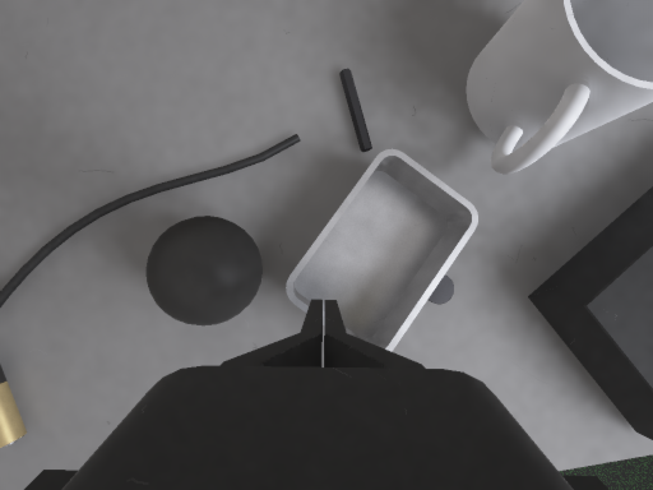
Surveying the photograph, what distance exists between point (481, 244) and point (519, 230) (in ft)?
0.091

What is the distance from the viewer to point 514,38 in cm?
16.7

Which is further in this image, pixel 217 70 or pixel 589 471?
pixel 589 471

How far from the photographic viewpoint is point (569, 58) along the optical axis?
14.3 cm

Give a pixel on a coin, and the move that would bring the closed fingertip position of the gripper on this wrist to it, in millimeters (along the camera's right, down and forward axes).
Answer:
[443, 291], offset (75, -2, 81)

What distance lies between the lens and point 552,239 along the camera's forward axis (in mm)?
216

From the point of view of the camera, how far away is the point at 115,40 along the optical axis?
203 millimetres

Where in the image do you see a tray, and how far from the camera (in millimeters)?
[385,249], 205 millimeters

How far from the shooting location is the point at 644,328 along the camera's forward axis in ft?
0.560

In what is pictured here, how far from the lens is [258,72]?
208 millimetres

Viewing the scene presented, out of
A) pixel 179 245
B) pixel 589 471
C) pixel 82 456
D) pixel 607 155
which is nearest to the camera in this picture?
pixel 179 245

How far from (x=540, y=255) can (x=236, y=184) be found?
0.202 m

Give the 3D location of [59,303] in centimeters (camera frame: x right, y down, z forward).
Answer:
(-15.7, 3.4, 19.3)

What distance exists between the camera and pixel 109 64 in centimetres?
20.2

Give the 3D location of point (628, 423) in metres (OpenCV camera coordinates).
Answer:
(0.197, 0.116, 0.213)

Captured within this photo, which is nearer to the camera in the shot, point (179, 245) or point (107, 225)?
point (179, 245)

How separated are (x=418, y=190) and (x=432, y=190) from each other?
0.013m

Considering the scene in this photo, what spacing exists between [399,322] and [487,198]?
0.104 metres

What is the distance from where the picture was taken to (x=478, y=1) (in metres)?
0.221

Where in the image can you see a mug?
(556, 68)

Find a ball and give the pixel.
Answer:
(204, 271)
